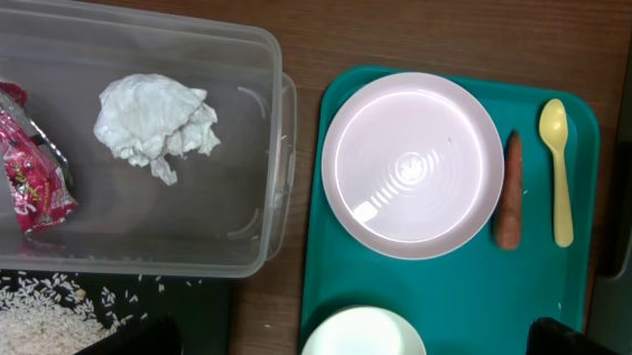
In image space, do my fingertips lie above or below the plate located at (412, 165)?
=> In the image, the fingertips are below the plate located at (412, 165).
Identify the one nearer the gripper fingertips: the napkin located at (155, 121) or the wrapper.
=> When the napkin and the wrapper are compared by distance to the fingertips, the closer is the napkin.
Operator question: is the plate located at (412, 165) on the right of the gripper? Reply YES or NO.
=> YES
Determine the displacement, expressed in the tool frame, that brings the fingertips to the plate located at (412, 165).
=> In the tool frame, the offset from the fingertips to the plate located at (412, 165) is 6.0 centimetres to the right, 6.1 centimetres down and 28.9 centimetres forward.
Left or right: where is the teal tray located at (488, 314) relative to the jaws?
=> To grasp the teal tray, the jaws have to slide right.
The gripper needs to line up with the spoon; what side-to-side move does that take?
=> Compared with the fingertips, the spoon sits off to the side by 22.2 centimetres to the right.
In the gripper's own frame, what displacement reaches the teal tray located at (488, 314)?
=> In the tool frame, the offset from the fingertips to the teal tray located at (488, 314) is 14.5 centimetres to the right, 21.1 centimetres down and 23.1 centimetres forward.
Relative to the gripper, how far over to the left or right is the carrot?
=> The horizontal offset in the image from the tool tip to the carrot is 16.1 centimetres to the right.
